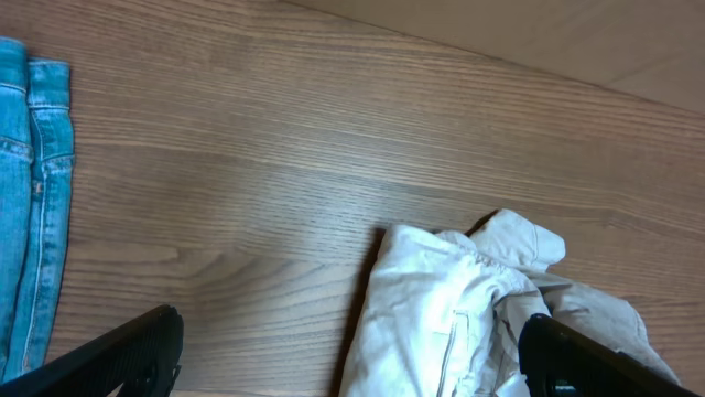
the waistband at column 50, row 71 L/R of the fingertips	left
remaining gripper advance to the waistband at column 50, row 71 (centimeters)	24.2
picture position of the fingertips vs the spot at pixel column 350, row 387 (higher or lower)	higher
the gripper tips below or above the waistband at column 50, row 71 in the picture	below
